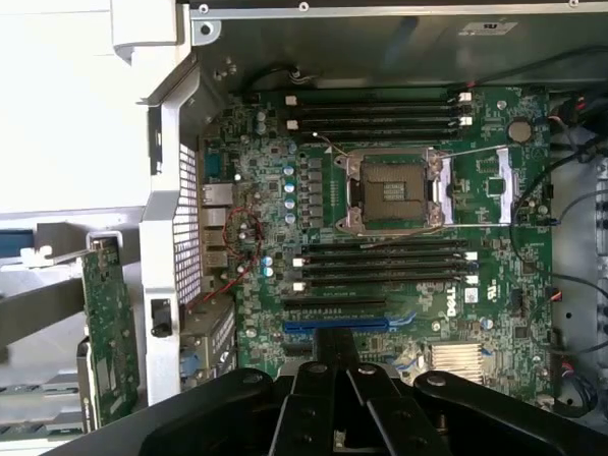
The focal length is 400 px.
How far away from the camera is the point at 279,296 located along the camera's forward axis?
1.168 ft

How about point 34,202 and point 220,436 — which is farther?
point 34,202

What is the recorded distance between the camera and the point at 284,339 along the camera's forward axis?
0.358 metres

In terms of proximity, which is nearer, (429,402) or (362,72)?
(429,402)

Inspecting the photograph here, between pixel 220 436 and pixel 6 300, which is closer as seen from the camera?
pixel 220 436

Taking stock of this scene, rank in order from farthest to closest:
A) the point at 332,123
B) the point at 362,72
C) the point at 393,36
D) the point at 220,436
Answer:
the point at 332,123
the point at 362,72
the point at 393,36
the point at 220,436

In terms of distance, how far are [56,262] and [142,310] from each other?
4.77 inches

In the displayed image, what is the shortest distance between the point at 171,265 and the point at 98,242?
15.5 centimetres

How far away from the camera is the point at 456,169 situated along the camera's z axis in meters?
0.355

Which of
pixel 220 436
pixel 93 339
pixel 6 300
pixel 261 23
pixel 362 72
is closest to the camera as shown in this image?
pixel 220 436

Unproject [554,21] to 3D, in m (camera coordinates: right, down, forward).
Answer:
(0.144, -0.119, 0.229)

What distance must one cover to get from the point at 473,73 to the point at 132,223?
0.317 m

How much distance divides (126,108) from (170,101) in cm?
18.7

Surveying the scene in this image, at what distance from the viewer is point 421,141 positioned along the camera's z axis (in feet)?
1.162

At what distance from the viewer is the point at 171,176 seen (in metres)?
0.216

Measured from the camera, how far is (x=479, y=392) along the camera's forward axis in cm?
9.8

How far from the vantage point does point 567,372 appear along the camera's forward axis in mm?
363

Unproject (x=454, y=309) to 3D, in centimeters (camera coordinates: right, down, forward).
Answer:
(13.5, 7.3, 35.9)

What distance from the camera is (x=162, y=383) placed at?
203mm

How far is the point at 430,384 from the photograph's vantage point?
0.103 meters

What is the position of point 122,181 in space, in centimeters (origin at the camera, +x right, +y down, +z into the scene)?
(-16.9, -4.3, 37.2)

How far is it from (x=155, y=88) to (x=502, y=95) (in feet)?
0.974
